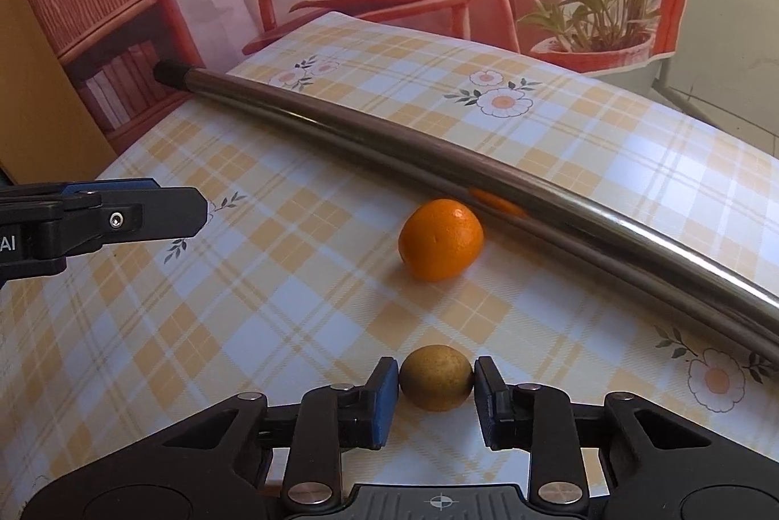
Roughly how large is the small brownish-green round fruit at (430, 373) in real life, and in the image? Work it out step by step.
Real size: about 2.4 cm
Edge pixels: (406, 357), (465, 397)
Size in the image = sqrt((465 - 406)^2 + (397 - 357)^2) = 71 px
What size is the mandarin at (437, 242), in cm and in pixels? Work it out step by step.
Real size: about 3.9 cm
Edge pixels: (409, 271), (470, 210)
Size in the image = sqrt((470 - 409)^2 + (271 - 210)^2) = 86 px
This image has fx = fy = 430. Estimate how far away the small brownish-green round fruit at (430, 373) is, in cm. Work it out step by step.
Distance from the camera = focal length * real size / size in the image = 430 * 2.4 / 71 = 14.5 cm
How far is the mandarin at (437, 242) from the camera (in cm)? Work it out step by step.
Distance from the camera = focal length * real size / size in the image = 430 * 3.9 / 86 = 19.5 cm
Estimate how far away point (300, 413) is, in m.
0.08
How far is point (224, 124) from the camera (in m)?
0.33
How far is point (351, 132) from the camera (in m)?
0.25
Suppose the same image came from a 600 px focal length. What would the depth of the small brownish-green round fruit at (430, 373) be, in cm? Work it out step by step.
Distance from the camera = focal length * real size / size in the image = 600 * 2.4 / 71 = 20.3 cm
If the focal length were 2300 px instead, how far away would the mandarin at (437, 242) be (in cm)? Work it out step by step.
Distance from the camera = focal length * real size / size in the image = 2300 * 3.9 / 86 = 104.3 cm
